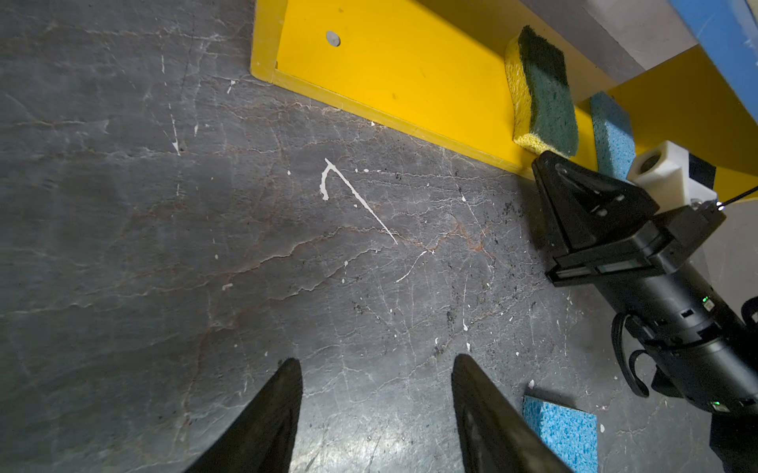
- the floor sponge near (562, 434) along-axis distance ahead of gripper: 5.1 cm.
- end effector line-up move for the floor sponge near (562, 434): 14.1 cm to the right, 13.6 cm down.
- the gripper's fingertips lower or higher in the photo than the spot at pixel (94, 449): Higher.
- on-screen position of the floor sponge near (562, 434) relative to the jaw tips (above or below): Below.
